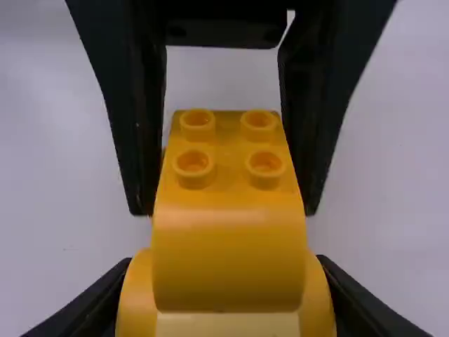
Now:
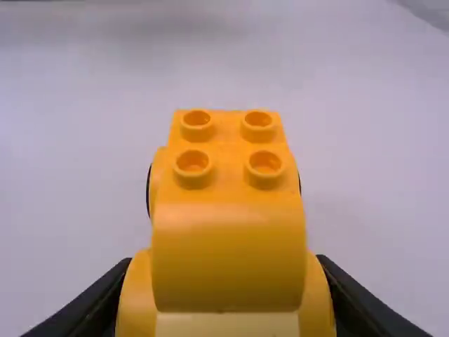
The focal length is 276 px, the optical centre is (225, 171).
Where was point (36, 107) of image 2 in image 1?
hidden
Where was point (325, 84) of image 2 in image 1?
out of view
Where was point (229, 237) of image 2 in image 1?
moved
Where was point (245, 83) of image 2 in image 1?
[387, 107]
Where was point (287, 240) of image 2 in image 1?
moved
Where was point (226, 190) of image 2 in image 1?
moved
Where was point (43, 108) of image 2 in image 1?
hidden
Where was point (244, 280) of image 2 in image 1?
moved
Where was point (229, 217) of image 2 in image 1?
moved
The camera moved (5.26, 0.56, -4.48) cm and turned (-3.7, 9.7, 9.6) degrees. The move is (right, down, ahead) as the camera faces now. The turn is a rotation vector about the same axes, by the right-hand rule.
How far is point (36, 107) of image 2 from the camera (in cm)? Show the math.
In image 1: hidden, so can't triangulate
Estimated depth ≈ 21.7 cm
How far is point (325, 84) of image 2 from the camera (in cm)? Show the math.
In image 1: out of view, so can't triangulate
Estimated depth ≈ 25.7 cm
